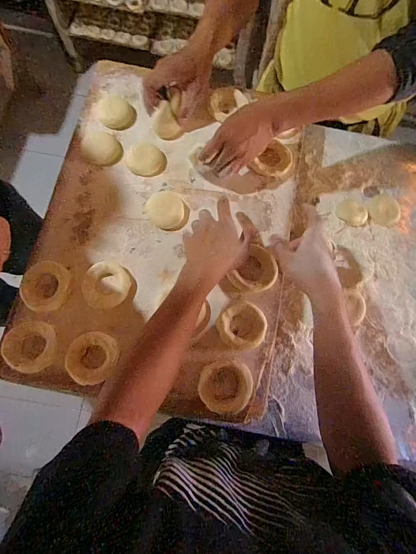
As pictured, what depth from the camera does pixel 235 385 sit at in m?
0.482

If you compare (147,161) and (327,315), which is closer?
(327,315)

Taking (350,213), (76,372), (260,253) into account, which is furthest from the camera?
(350,213)

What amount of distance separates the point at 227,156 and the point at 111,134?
0.745ft

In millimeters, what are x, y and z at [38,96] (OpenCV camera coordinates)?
(-909, -966, 1668)

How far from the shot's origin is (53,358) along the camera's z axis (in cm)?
47.2

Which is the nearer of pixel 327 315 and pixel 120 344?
pixel 327 315

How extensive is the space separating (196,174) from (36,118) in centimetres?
159.1

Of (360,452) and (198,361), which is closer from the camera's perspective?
(360,452)

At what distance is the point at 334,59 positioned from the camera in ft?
1.947

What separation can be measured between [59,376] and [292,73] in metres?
0.742

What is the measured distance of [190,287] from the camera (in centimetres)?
42.5

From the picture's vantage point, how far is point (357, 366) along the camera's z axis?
411mm

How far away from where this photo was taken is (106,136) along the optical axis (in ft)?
1.858

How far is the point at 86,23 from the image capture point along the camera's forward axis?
5.025ft

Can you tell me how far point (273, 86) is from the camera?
73.5 centimetres

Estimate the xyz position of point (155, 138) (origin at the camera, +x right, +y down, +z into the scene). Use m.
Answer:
(-0.096, -0.256, 0.576)

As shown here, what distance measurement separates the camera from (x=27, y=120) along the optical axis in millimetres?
1650

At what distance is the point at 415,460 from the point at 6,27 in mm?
2164

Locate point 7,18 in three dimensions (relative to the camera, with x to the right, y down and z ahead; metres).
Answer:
(-0.927, -1.194, 1.441)

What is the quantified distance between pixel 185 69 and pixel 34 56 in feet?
5.084

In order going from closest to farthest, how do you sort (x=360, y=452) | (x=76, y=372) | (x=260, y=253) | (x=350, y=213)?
(x=360, y=452) < (x=76, y=372) < (x=260, y=253) < (x=350, y=213)

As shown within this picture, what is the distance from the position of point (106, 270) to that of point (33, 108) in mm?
1642
